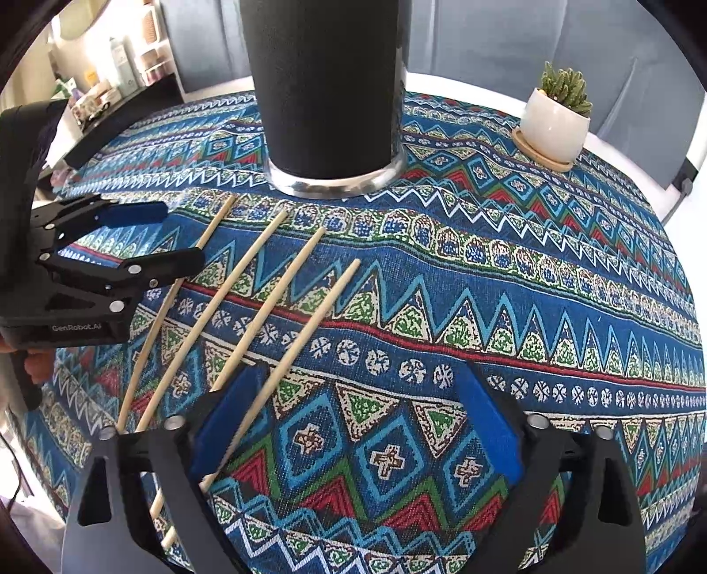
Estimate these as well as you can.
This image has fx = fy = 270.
Question: What distance separates the dark cup at (x=327, y=88) from the camera?
Answer: ~0.116m

Question: Please report the distance between the lens and the tabletop at (x=530, y=274).
Answer: ~0.143m

Question: Who's closer to the camera, point (x=473, y=130) or point (x=335, y=428)?
Answer: point (x=335, y=428)

Question: I need the actual distance from the tabletop at (x=530, y=274) to the dark cup at (x=327, y=88), not the on-screen one.
Answer: ~0.161m

Question: Next, the distance between point (x=517, y=240) and point (x=489, y=247).
Answer: ~0.026m

Question: So which is further, point (x=517, y=240) or point (x=184, y=105)?
Answer: point (x=184, y=105)

Question: please estimate depth for point (x=489, y=247)
Answer: ~0.153m

Question: does point (x=516, y=415) sit further than 0.04m away from the lens
Answer: yes

